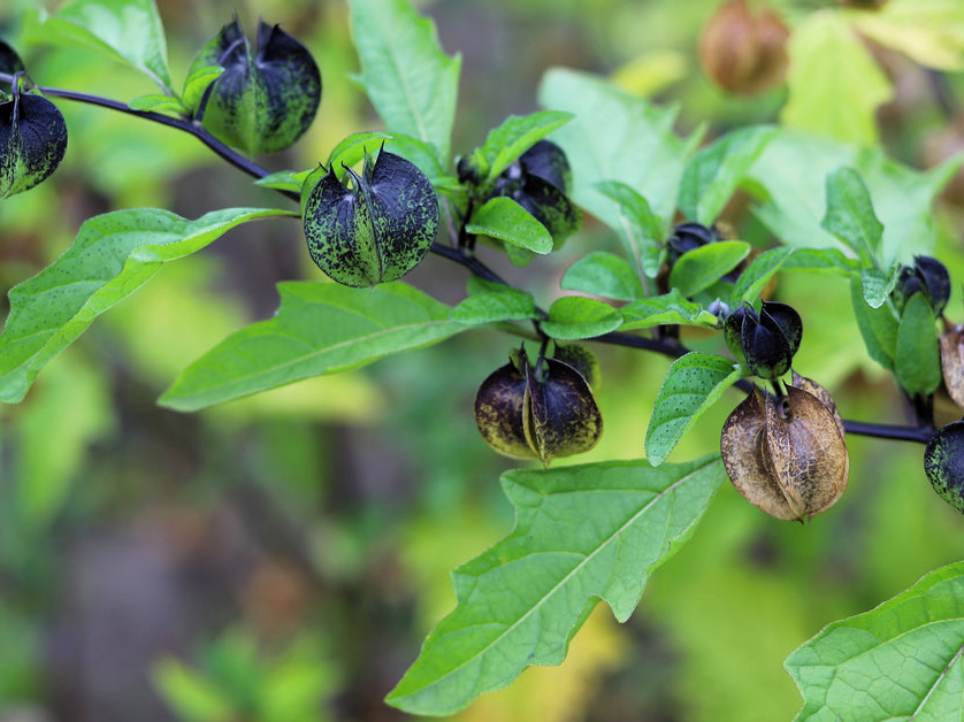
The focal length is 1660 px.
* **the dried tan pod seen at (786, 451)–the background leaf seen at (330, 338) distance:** 0.092 m
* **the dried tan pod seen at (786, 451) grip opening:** 0.024 m
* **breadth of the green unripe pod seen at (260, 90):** 0.023 m
